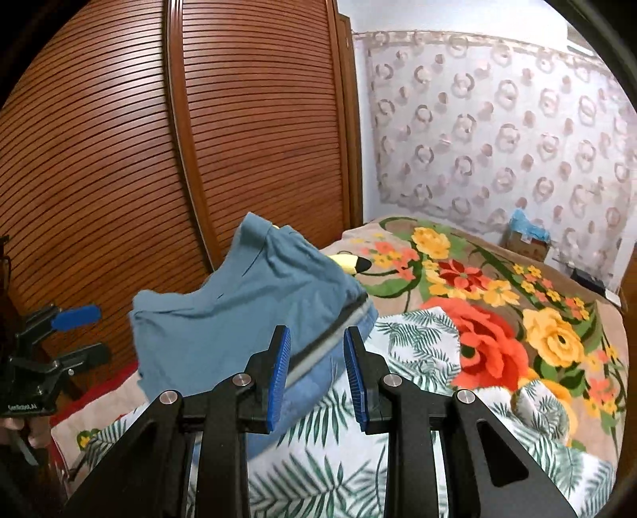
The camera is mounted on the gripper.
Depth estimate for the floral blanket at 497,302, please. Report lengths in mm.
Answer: 718mm
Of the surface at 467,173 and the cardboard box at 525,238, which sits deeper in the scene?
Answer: the surface at 467,173
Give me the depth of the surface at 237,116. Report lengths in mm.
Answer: 668mm
